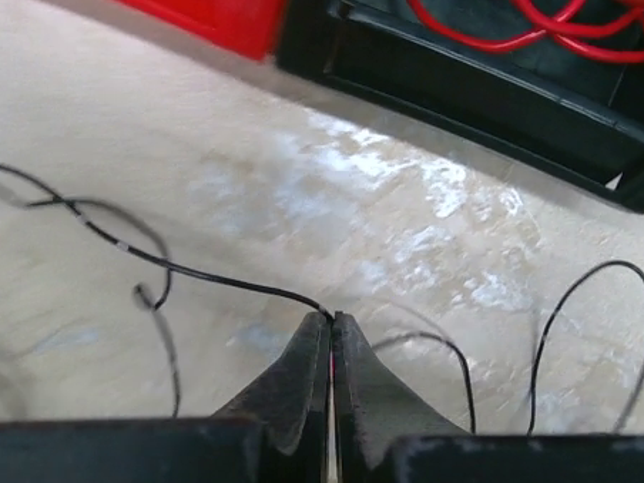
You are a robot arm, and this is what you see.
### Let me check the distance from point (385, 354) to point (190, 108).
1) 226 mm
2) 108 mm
2

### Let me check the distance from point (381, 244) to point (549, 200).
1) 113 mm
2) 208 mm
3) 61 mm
3

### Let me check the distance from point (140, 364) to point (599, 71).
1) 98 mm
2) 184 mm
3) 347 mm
2

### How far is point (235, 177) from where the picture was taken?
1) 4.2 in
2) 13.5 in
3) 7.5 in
3

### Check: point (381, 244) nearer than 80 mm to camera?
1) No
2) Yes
1

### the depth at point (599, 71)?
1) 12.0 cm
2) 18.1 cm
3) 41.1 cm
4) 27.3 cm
2

